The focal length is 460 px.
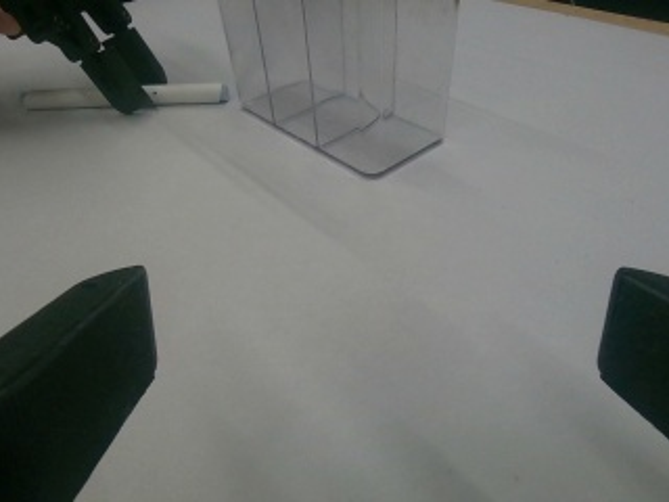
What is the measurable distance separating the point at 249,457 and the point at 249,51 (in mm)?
213

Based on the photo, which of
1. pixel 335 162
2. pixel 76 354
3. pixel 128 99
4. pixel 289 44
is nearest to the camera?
pixel 76 354

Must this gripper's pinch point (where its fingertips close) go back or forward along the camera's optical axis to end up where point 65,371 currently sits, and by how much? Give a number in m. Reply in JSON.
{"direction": "back", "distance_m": 0.056}

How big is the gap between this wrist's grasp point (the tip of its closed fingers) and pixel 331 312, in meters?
0.058

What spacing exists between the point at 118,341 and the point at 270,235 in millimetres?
135

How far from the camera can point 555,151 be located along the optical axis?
24.2 centimetres

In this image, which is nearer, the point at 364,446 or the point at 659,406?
the point at 659,406

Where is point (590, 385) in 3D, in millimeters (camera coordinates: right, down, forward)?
(79, 42, 142)

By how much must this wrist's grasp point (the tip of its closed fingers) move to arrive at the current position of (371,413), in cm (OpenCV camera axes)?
(0.4, 4.3, 2.5)

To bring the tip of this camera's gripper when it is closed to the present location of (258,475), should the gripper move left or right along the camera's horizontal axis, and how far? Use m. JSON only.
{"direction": "left", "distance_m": 0.028}

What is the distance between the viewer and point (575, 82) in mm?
302

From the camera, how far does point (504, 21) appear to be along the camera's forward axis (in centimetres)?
39.6

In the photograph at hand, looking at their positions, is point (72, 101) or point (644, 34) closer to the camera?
point (72, 101)

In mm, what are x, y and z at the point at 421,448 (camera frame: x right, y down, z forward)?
(25, 56, 129)

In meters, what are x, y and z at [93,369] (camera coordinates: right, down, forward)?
(-0.034, 0.017, 0.063)

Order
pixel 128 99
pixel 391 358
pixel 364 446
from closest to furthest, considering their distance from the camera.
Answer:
1. pixel 364 446
2. pixel 391 358
3. pixel 128 99

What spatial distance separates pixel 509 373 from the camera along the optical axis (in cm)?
14.6

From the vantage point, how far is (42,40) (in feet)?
0.827

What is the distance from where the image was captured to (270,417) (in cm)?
13.8

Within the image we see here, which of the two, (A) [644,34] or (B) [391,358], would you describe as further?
(A) [644,34]

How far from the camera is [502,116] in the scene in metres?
0.273

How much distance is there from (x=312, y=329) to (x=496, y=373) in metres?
0.063

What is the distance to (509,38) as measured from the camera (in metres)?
0.368

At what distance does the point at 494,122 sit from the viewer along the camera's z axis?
268mm

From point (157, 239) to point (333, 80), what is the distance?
11.1 centimetres

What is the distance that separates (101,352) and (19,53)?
1.529 feet

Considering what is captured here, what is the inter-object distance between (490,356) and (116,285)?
12.1cm
